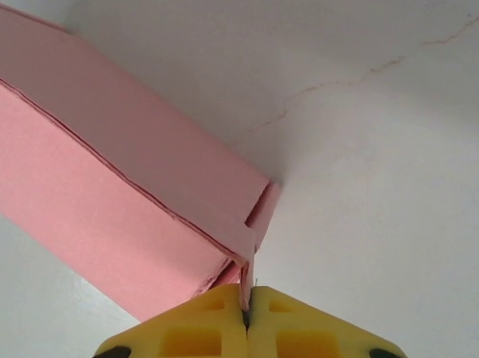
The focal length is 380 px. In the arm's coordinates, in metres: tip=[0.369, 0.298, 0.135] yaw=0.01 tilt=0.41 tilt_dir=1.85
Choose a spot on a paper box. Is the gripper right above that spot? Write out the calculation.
Paper box: at (135, 196)
Spot straight below the gripper: (272, 216)
Gap right in the image ≈ -0.034 m
Gap up in the image ≈ 0.024 m
Image right, in the arm's axes = (cos(yaw), sin(yaw)) = (cos(0.01), sin(0.01)) = (1.000, 0.010)
Image up, in the arm's axes = (-sin(yaw), cos(yaw)) = (-0.010, 1.000)
Move = gap right · image right + gap up · image up = -0.034 · (1.000, 0.010) + 0.024 · (-0.010, 1.000) = (-0.034, 0.024) m
Goal = tip + move = (0.369, 0.298) + (-0.034, 0.024) = (0.335, 0.322) m
Distance to move = √((-0.034)² + 0.024²) = 0.042 m
Lined up (within 0.02 m)? 0.042 ≥ 0.02, so no
